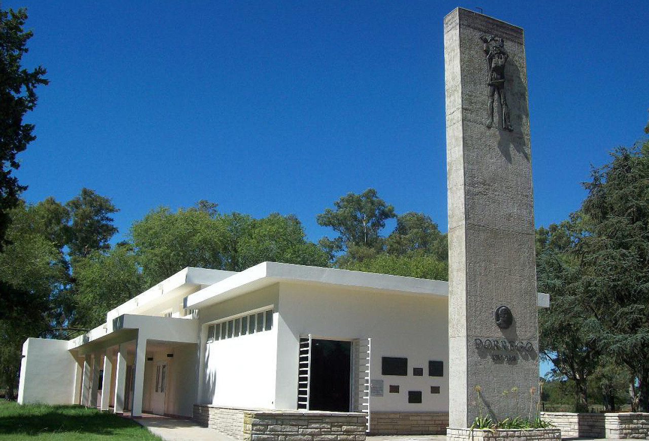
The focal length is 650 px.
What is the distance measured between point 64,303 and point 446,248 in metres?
31.0

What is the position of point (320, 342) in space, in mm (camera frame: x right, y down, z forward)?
(-103, 2915, 15672)

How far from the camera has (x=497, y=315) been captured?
43.0 ft

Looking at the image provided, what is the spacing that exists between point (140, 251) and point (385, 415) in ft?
114

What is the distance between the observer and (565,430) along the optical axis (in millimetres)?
16859

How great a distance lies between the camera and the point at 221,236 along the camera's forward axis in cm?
4597

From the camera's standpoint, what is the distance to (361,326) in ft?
52.9

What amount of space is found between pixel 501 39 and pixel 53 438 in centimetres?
1260

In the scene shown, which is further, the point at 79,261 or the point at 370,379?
the point at 79,261

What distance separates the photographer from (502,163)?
45.8 ft

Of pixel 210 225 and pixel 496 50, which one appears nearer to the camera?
pixel 496 50

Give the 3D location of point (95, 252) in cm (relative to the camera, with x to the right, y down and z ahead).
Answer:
(-1714, 239, 4888)

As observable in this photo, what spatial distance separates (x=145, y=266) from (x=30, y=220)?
772cm

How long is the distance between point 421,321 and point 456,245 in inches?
170

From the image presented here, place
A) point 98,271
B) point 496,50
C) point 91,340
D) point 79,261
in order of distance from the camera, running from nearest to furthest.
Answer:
1. point 496,50
2. point 91,340
3. point 98,271
4. point 79,261

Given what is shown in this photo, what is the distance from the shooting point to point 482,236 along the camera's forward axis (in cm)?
1330

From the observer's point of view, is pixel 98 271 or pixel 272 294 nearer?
pixel 272 294

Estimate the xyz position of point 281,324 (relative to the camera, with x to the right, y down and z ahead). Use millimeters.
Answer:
(-1011, 2423, 15250)

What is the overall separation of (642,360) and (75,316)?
36.8 metres

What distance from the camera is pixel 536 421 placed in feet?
43.0

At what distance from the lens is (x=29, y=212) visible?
131ft

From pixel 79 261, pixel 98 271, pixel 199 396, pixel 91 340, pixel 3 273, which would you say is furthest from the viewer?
pixel 79 261

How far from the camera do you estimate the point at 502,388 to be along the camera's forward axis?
1289cm
